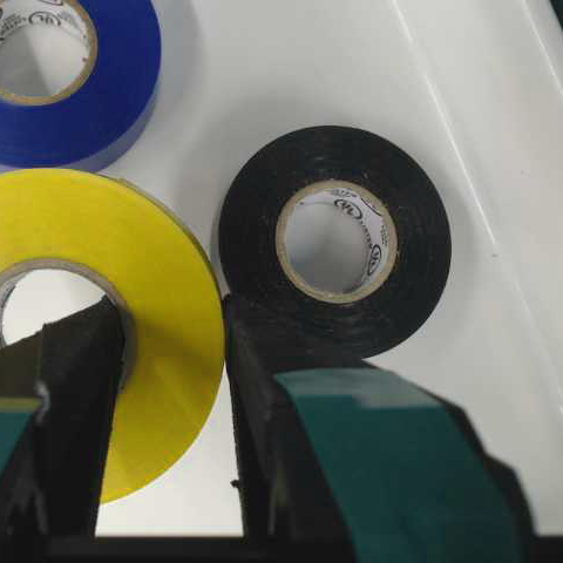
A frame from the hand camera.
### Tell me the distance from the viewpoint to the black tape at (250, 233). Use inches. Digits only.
8.7

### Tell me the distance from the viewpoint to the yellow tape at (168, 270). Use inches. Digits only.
5.6

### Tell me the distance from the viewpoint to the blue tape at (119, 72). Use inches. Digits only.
8.8

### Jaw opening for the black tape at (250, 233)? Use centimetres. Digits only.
6.9

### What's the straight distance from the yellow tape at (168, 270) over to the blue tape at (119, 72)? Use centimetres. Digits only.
10.5

